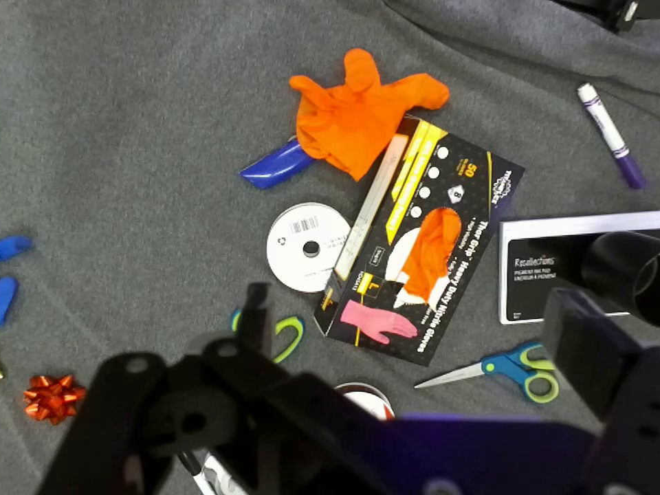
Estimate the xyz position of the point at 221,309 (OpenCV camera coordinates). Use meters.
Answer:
(-0.129, 0.074, 0.597)

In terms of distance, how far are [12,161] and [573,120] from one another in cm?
62.6

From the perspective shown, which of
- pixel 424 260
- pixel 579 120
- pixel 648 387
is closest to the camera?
pixel 648 387

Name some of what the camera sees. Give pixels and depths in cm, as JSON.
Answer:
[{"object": "tabletop", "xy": [121, 207], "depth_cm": 56.3}, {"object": "box", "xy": [379, 241], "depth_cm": 51.6}]

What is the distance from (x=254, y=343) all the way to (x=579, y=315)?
0.299 feet

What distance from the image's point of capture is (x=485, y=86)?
1.843 feet

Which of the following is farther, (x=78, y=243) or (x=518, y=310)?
(x=518, y=310)

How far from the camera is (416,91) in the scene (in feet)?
1.750

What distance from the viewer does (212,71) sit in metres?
0.538

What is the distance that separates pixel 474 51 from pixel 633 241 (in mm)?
265

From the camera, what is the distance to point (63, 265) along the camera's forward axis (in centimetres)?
57.3

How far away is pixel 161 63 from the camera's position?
0.533m

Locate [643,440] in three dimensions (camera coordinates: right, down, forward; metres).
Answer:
(0.051, 0.031, 0.083)

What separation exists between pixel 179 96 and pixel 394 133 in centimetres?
23.3

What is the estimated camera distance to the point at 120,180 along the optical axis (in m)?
0.556

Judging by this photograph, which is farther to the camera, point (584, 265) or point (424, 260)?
point (584, 265)

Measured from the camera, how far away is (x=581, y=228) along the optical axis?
60.2 cm

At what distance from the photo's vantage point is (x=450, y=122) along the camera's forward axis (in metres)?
0.572
